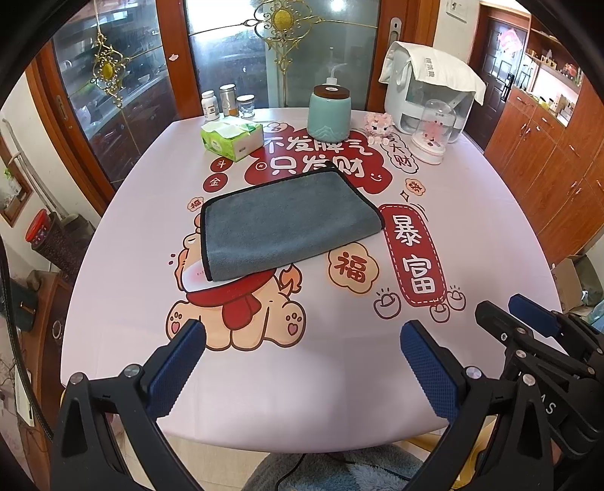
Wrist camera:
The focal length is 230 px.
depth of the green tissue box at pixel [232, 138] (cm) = 45.7
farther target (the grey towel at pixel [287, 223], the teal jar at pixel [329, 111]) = teal jar
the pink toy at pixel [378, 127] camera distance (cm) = 51.4
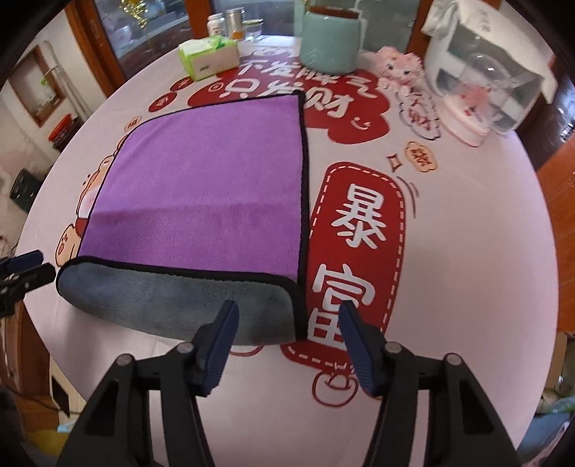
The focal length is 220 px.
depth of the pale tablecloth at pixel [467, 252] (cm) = 19.5
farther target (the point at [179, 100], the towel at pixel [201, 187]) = point at [179, 100]
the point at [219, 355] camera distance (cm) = 8.2
